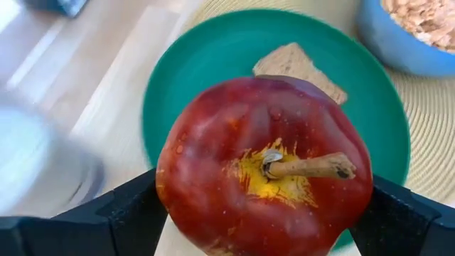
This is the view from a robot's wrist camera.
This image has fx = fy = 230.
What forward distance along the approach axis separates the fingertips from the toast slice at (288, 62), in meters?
0.186 meters.
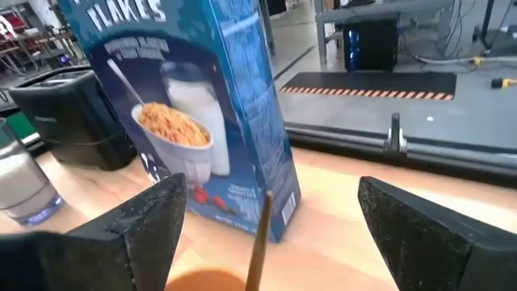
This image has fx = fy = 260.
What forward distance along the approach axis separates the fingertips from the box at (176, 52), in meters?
0.104 meters.
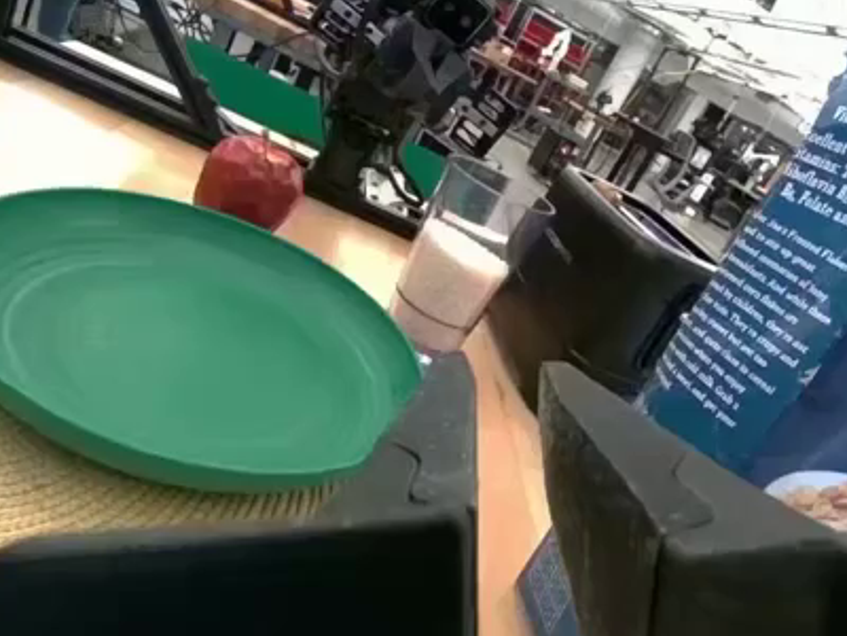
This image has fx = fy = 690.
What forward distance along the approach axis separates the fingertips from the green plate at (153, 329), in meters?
0.252 meters.
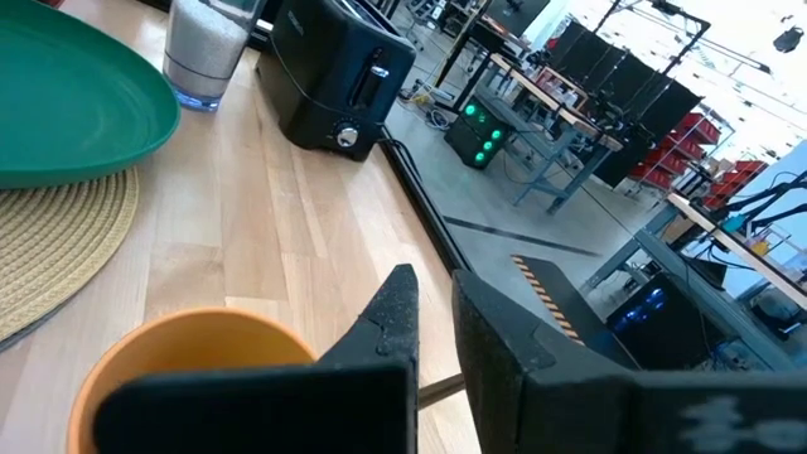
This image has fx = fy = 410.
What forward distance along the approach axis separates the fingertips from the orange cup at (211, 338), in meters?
0.033 meters.
